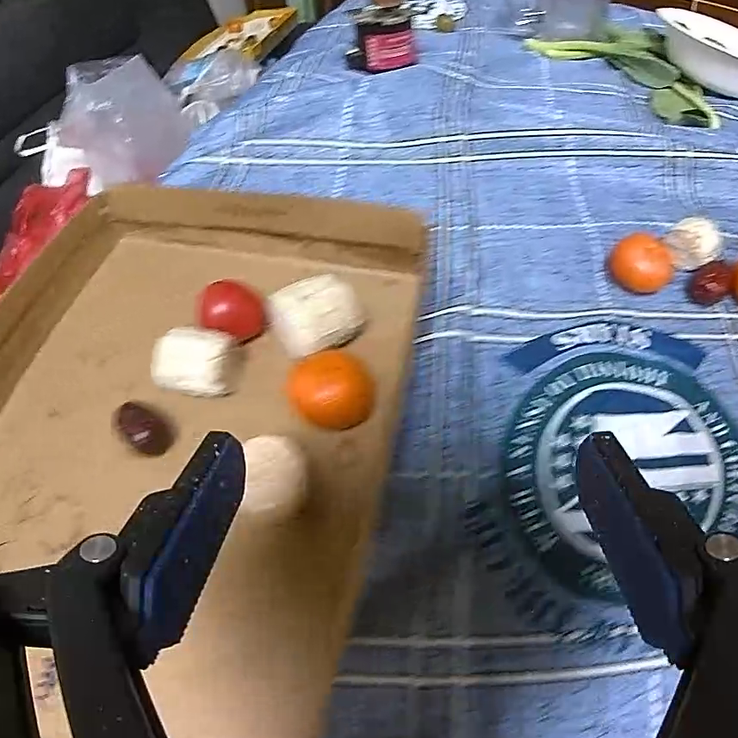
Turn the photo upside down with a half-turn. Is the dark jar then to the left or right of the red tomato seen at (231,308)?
Left.
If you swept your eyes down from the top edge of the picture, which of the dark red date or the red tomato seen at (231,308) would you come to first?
The red tomato.
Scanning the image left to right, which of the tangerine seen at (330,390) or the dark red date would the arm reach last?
The tangerine.
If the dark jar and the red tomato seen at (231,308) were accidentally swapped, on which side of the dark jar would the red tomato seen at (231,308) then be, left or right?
Right.
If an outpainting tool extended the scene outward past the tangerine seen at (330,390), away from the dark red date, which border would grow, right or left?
Right.
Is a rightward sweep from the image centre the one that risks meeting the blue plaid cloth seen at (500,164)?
Yes.
